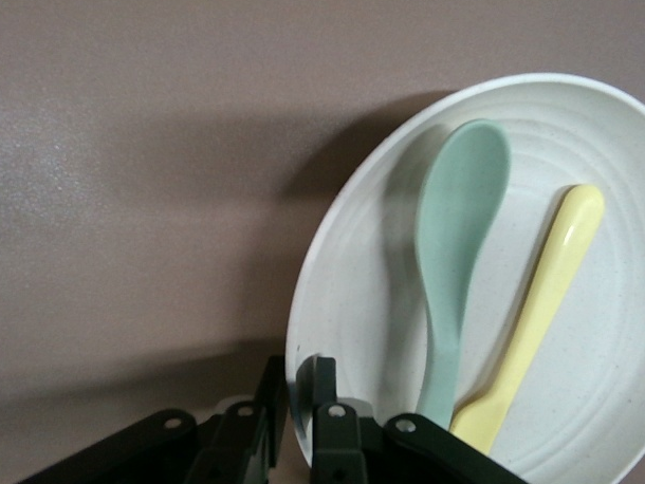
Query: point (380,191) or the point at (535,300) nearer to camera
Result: Point (380,191).
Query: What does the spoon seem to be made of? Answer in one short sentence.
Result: The spoon seems to be made of plastic.
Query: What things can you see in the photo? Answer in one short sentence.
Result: There is a white plate holding a green spoon and a yellow utensil, with a black gripper at the bottom edge.
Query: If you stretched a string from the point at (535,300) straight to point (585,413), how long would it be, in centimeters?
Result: 7.3 centimetres.
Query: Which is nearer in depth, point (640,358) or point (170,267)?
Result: Point (170,267).
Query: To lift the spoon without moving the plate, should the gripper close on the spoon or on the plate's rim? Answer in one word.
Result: Spoon
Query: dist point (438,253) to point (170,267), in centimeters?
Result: 10.0 centimetres.
